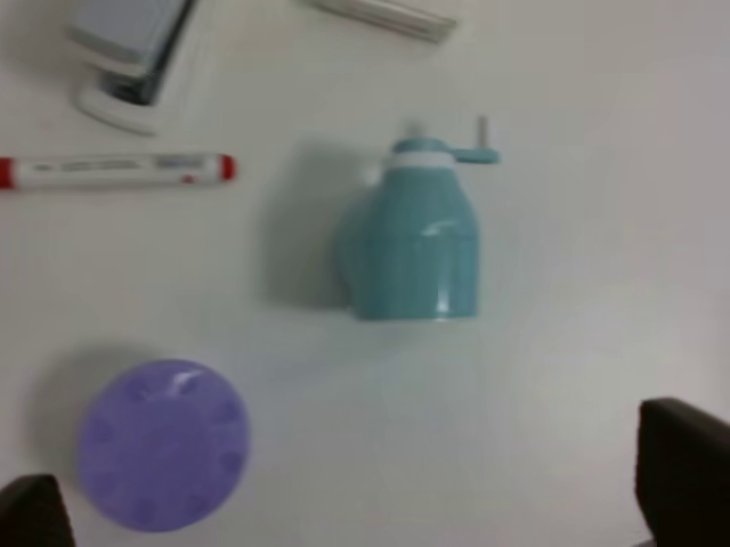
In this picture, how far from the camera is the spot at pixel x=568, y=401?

~40.8 cm

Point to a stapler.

x=137, y=52

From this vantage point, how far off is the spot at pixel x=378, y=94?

~40.5 cm

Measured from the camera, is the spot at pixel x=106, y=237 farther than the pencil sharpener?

yes

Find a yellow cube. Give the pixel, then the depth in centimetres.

no yellow cube visible

